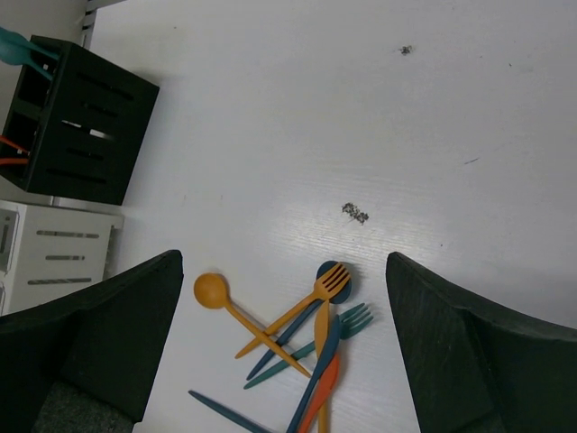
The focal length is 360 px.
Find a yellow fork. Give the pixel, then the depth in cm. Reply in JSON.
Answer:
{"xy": [333, 280], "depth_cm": 34.7}

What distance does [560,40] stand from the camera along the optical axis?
11.22 inches

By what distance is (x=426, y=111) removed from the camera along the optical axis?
0.330 metres

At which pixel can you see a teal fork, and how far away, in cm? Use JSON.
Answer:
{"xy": [356, 317], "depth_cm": 33.7}

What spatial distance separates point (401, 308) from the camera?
0.416ft

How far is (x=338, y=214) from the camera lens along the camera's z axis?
0.362 metres

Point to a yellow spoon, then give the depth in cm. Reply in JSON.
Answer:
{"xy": [212, 290], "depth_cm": 42.1}

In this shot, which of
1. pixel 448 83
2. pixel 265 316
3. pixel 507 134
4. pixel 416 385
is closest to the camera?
pixel 416 385

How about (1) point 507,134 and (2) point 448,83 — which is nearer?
(1) point 507,134

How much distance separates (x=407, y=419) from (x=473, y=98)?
11.38 inches

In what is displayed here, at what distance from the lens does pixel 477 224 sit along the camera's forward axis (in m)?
0.299

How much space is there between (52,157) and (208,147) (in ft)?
0.624

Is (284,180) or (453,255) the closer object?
(453,255)

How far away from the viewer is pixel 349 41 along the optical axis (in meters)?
0.379

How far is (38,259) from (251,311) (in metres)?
0.278

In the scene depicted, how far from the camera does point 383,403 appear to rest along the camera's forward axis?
1.046ft

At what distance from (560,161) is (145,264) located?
1.009 feet

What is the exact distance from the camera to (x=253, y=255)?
0.407 metres

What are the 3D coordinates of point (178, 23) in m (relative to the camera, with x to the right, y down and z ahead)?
(-0.175, -0.282, 0.521)

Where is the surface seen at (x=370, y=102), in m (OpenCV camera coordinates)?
(0.076, -0.113, 0.359)
